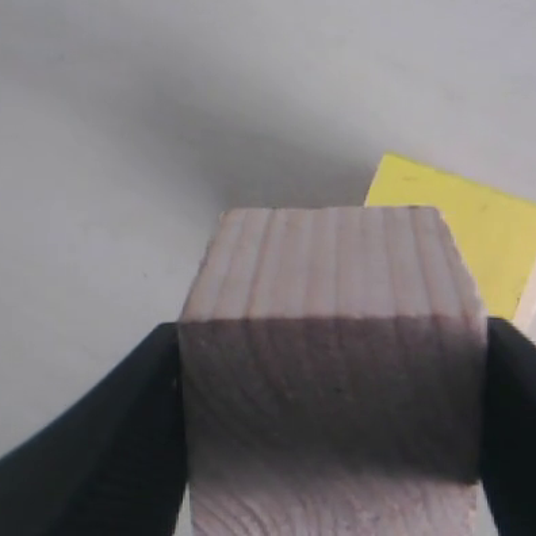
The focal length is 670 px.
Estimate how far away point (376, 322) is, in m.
0.100
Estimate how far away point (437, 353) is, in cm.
10.2
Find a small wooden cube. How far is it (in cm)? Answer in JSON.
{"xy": [333, 322], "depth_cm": 10.1}
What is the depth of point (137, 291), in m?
0.407
